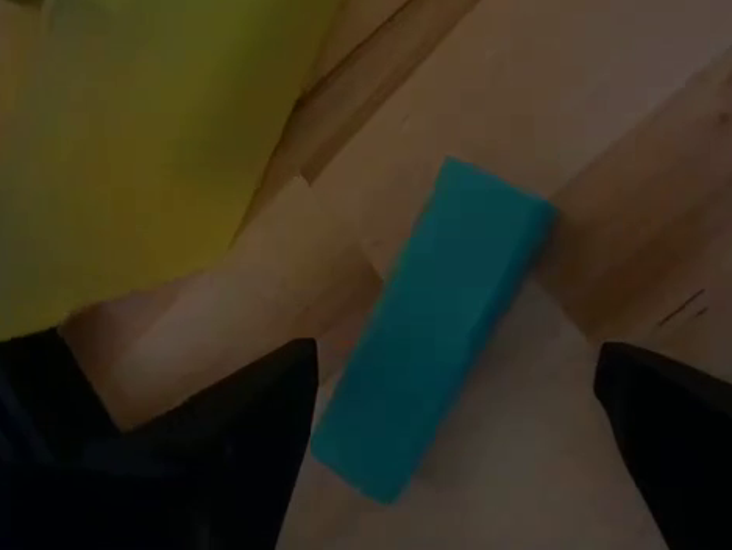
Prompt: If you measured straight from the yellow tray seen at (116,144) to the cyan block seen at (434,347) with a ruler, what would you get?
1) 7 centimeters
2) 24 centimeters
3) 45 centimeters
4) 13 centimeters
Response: 1)

